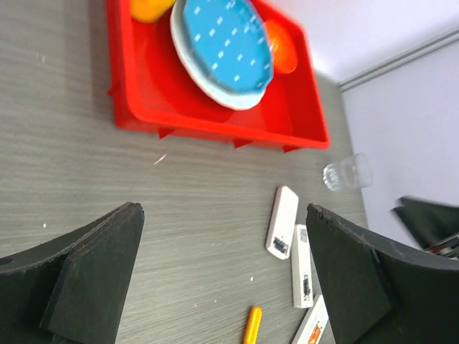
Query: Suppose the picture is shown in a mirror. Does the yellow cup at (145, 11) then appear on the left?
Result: No.
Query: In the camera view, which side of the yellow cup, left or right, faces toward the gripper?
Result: Right.
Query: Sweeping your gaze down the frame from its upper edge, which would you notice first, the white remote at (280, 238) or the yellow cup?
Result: The yellow cup.
